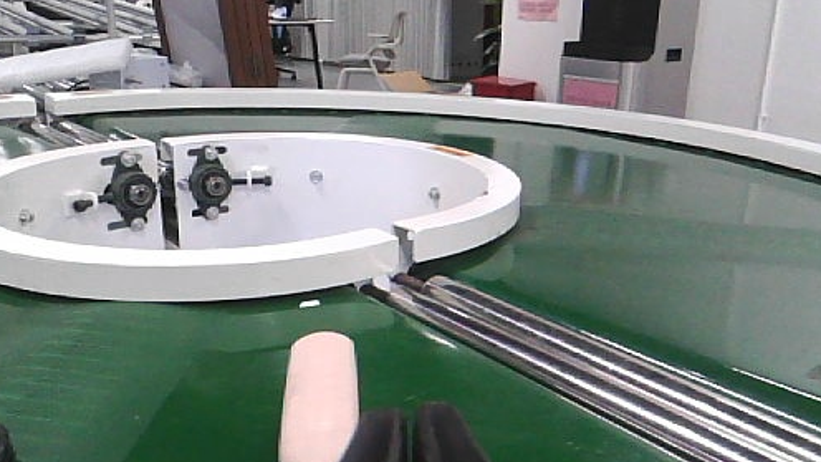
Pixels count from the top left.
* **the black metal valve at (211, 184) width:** 5.9 cm.
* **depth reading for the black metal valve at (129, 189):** 107.6 cm.
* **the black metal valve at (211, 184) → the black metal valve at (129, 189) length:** 11.9 cm.
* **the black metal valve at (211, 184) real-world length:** 9.2 cm.
